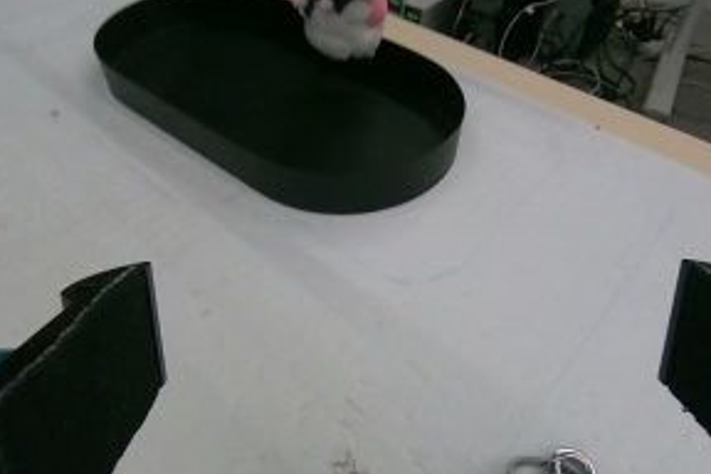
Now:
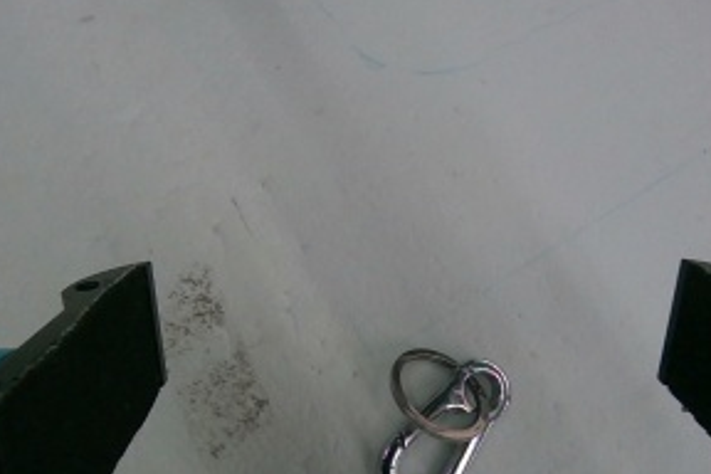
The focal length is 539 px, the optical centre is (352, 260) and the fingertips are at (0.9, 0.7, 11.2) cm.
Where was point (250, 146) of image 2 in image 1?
[344, 360]
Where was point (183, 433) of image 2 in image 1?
out of view
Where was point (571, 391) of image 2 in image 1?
[635, 455]
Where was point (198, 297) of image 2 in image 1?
out of view
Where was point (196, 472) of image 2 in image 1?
out of view
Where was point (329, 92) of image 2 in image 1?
[381, 309]
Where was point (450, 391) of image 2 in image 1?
out of view
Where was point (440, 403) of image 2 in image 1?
out of view
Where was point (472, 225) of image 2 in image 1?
[512, 363]
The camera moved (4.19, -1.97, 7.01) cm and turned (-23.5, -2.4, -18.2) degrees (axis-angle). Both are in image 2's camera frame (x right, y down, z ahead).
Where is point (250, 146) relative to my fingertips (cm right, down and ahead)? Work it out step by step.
In image 1: (344, 360)
Lens distortion: small
With the camera's turn undone = (344, 360) rotated by (23.5, 2.4, 18.2) degrees = (371, 135)
Parallax in x = 371 - 250 = 121 px
Pixels from centre = 371 - 352 = 19 px
Depth = (focal length * move right - pixels from centre * move ahead) / parallax = (539 * 4.19 - 19 * 7.01) / 121 = (2258.41 - 133.19) / 121 = 2125.22 / 121 = 17.6 cm
Right of the camera = (x - centre x) * depth / focal length = (250 - 352) * 17.6 / 539 = -3.3 cm
Down from the camera = (y - centre y) * depth / focal length = (146 - 260) * 17.6 / 539 = -3.7 cm
Offset = (right, down, depth) - fingertips = (-3.3, -3.7, 17.6) - (0.9, 0.7, 11.2) = (-4.2, -4.4, 6.4) cm
Is that point where the fingertips would close? no
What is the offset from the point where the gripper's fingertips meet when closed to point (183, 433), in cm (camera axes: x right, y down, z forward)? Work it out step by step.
In image 1: out of view, so can't triangulate
Depth by eye ~ 14.9 cm
Right of the camera = (x - centre x) * depth / focal length = (183 - 352) * 14.9 / 539 = -4.7 cm
Down from the camera = (y - centre y) * depth / focal length = (433 - 260) * 14.9 / 539 = 4.8 cm
Offset = (right, down, depth) - fingertips = (-4.7, 4.8, 14.9) - (0.9, 0.7, 11.2) = (-5.6, 4.1, 3.7) cm
Is that point where the fingertips would close? no
